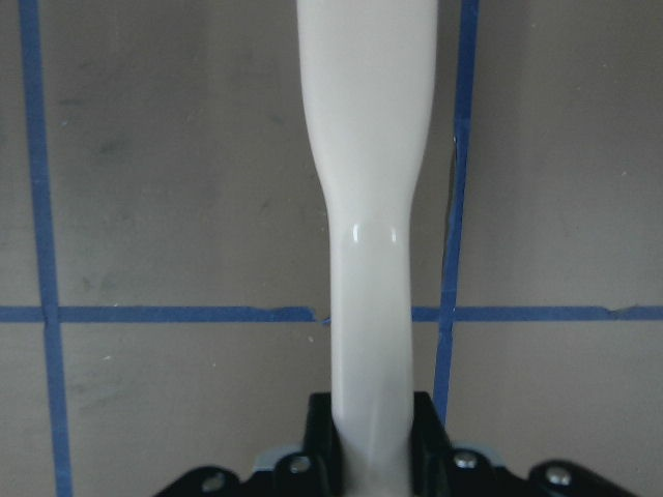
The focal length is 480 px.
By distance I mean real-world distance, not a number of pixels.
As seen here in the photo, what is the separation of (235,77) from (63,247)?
0.137 metres

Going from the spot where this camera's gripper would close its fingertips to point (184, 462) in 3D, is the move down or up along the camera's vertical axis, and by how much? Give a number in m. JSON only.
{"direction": "down", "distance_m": 0.078}

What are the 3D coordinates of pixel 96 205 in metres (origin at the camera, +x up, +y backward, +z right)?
(0.025, -0.270, -0.133)

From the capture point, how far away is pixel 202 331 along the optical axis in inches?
11.41

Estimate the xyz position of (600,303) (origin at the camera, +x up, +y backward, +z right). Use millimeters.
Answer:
(-34, -308, 171)

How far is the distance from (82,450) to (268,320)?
0.144 m

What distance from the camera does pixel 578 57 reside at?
27.4 centimetres

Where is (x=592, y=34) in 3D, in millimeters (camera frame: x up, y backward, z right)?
(122, -271, 147)

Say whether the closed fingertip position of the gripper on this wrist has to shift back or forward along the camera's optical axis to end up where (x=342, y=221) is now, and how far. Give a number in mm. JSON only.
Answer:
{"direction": "back", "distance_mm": 24}

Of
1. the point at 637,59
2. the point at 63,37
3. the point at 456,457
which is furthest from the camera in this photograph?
the point at 637,59

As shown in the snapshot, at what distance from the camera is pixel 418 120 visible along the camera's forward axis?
0.444ft

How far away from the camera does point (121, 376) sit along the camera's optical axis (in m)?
0.291

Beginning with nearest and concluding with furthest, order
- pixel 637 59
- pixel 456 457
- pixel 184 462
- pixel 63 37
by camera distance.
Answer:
pixel 456 457 → pixel 63 37 → pixel 637 59 → pixel 184 462

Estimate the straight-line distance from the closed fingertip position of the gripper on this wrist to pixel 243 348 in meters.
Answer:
0.150

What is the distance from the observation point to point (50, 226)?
0.885ft

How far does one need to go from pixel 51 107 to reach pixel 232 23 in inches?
4.22

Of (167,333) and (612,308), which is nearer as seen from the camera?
(167,333)

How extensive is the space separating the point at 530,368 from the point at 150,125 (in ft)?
0.904

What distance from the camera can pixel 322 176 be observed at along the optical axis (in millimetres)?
143

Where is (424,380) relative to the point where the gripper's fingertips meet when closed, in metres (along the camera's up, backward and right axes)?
(-0.026, -0.148, 0.046)

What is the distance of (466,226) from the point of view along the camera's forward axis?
0.948ft

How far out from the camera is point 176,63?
0.847 feet

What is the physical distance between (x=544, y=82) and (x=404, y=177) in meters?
0.188

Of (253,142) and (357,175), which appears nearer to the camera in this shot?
(357,175)

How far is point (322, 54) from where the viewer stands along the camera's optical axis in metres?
0.134

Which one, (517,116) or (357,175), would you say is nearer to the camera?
(357,175)
